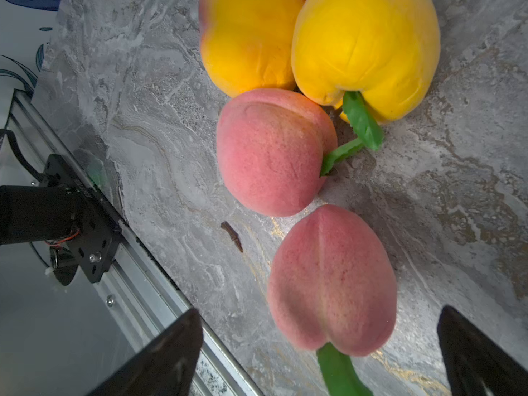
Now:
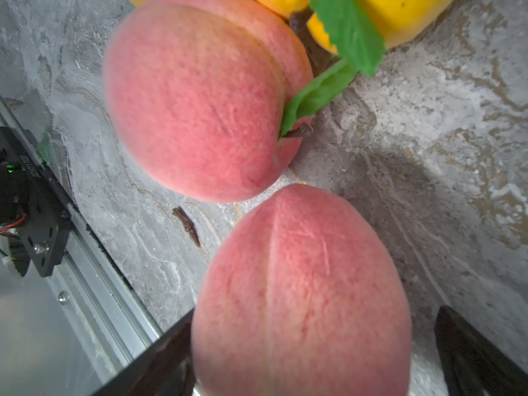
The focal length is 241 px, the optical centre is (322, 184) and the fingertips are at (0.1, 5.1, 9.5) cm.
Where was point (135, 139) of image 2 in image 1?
[243, 180]
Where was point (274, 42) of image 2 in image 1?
[318, 123]
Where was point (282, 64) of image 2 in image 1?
[322, 135]
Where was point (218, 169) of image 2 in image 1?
[288, 196]
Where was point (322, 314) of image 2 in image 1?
[351, 271]
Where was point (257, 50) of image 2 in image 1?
[310, 129]
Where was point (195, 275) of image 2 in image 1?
[238, 274]
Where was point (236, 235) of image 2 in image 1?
[298, 233]
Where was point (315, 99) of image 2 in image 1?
[343, 156]
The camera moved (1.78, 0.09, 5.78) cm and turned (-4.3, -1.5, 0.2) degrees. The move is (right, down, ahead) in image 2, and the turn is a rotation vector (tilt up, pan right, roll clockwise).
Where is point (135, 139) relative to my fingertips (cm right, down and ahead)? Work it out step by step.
In image 1: (243, 180)
Lens distortion: small
Without the rotation = (243, 180) rotated by (4.3, 1.5, -0.2) degrees = (250, 162)
Shift in x = 250 - 135 = 115 px
Pixels from centre = 250 - 322 = -72 px
Depth = (focal length * move right - pixels from centre * move ahead) / shift = (241 * 1.78 - (-72) * 5.78) / 115 = (428.98 - (-416.16)) / 115 = 845.14 / 115 = 7.3 cm
Right of the camera = (x - centre x) * depth / focal length = (135 - 322) * 7.3 / 241 = -5.7 cm
Down from the camera = (y - centre y) * depth / focal length = (139 - 184) * 7.3 / 241 = -1.4 cm
Offset = (right, down, depth) - fingertips = (-5.7, -1.4, 7.3) - (0.1, 5.1, 9.5) = (-5.8, -6.5, -2.2) cm
Between the fingers? no
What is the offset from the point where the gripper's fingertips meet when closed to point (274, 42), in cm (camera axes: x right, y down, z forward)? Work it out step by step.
In image 1: (318, 123)
Lens distortion: small
Without the rotation = (318, 123) rotated by (4.3, 1.5, -0.2) degrees = (324, 103)
Shift in y = 103 - 42 = 61 px
Pixels from centre = 103 - 184 = -81 px
Depth = (focal length * move down - pixels from centre * move ahead) / shift = (241 * 0.09 - (-81) * 5.78) / 61 = (21.69 - (-468.18)) / 61 = 489.87 / 61 = 8.0 cm
Right of the camera: about -1.6 cm
Down from the camera: about -4.4 cm
Offset = (right, down, depth) - fingertips = (-1.6, -4.4, 8.0) - (0.1, 5.1, 9.5) = (-1.7, -9.5, -1.5) cm
Between the fingers? no
